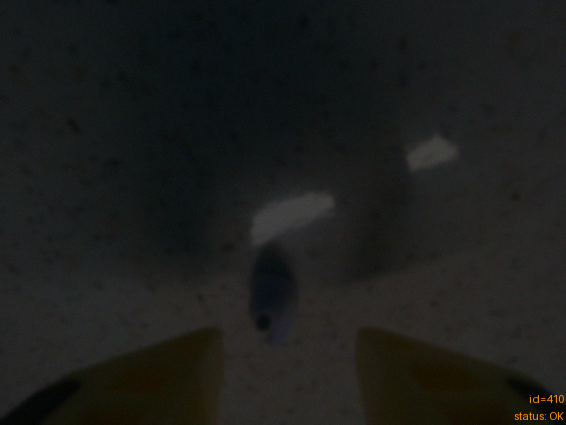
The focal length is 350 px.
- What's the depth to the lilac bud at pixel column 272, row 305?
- 9.6cm.
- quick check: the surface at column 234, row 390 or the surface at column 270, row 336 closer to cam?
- The surface at column 270, row 336.
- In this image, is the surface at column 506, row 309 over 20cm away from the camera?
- No.
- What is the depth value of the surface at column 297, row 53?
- 7.0cm.
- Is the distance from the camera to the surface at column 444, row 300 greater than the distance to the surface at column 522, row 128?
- Yes.
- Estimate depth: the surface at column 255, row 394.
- 14.0cm.
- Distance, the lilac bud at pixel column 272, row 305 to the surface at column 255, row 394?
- 6.5cm.
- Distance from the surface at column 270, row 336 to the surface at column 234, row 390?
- 5.1cm.
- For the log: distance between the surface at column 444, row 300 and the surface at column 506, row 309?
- 2.1cm.
